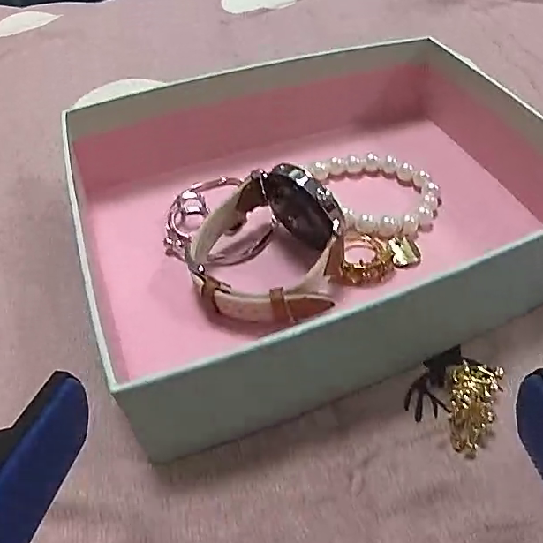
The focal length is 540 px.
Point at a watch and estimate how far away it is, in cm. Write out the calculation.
Position in the image: (302, 204)
Endpoints: (261, 322), (271, 169)
Size in pixels = √((271 − 261)² + (322 − 169)²) = 153 px
True size ≈ 6.0 cm
Depth = focal length × true size / size in pixels = 540 × 6.0 / 153 = 21.2 cm
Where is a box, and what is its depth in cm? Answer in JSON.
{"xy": [532, 212], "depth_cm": 24.5}
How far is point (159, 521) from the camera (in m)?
0.14
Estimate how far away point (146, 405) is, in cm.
13.2
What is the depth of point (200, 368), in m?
0.13
